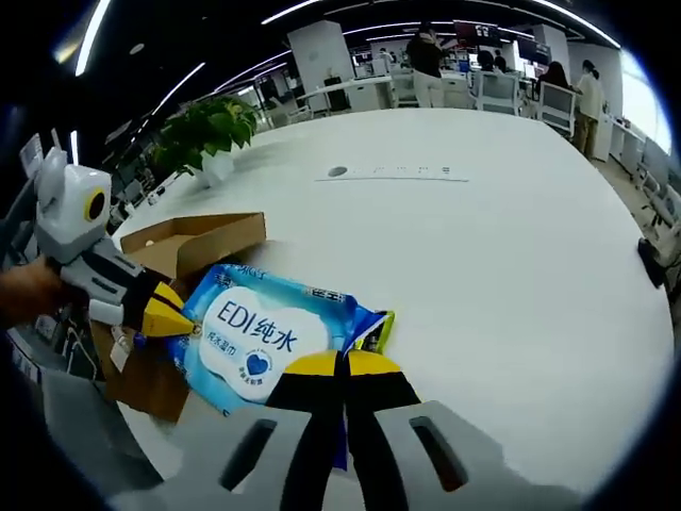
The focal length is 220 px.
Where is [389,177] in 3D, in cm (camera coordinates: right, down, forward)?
(8.5, -13.1, 37.4)

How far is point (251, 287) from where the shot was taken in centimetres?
16.9

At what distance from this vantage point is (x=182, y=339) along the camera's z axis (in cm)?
14.2

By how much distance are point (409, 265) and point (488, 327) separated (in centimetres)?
10.8

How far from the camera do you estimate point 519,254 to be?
0.659 feet

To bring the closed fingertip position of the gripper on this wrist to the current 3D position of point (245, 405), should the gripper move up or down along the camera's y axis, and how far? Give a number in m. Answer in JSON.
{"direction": "down", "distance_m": 0.039}

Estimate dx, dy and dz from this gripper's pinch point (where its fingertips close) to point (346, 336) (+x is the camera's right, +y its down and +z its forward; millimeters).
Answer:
(-8, -6, -3)

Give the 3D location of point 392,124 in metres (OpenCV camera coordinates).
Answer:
(0.158, -0.399, 0.609)

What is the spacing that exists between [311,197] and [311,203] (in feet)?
0.071

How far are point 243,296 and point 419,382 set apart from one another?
158 mm

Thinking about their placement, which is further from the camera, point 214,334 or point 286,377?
point 214,334

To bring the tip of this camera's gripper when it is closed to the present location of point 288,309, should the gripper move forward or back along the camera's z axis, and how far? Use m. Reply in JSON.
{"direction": "forward", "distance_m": 0.020}

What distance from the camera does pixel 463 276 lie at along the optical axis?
208mm

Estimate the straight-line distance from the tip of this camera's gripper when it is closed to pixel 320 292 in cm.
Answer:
4.1

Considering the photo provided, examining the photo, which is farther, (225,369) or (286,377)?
(225,369)

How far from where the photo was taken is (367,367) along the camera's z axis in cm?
9.1

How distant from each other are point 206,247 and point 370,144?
0.451 m

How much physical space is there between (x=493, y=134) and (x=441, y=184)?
34.0 centimetres

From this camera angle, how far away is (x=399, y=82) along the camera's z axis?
7.004ft

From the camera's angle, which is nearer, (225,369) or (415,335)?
(225,369)

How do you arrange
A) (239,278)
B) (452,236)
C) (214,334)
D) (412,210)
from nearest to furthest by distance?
(214,334), (239,278), (452,236), (412,210)

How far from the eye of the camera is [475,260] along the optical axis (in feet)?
0.709

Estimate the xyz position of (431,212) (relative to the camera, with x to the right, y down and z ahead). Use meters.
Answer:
(0.123, -0.054, 0.287)

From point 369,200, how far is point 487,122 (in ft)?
1.839

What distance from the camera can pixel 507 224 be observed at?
0.236 meters

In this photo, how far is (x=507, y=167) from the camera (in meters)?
0.323

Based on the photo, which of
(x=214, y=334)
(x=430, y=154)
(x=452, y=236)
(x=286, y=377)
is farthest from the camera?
(x=430, y=154)
